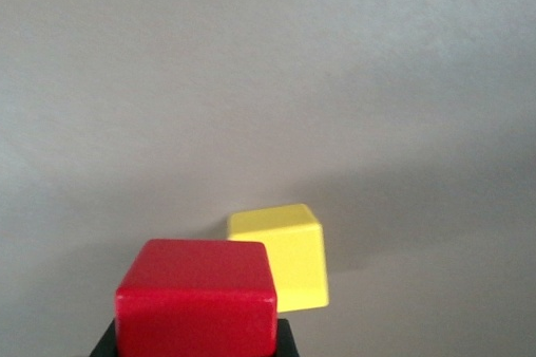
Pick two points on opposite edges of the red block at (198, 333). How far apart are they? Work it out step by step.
Physical span: about 4.9 cm
Endpoints: (116, 333), (274, 333)
Span in the image = 274 - 116 = 158 px
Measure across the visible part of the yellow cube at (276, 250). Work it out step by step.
Physical span: about 6.6 cm
Endpoints: (271, 207), (285, 311)
Span in the image = sqrt((285 - 271)^2 + (311 - 207)^2) = 105 px
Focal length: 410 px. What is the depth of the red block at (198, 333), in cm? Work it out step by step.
Distance = focal length * physical span / span in the image = 410 * 4.9 / 158 = 12.7 cm
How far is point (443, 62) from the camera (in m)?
0.249
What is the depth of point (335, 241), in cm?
27.5
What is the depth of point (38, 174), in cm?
27.1
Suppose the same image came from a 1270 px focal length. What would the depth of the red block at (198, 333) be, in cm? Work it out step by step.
Distance = focal length * physical span / span in the image = 1270 * 4.9 / 158 = 39.4 cm
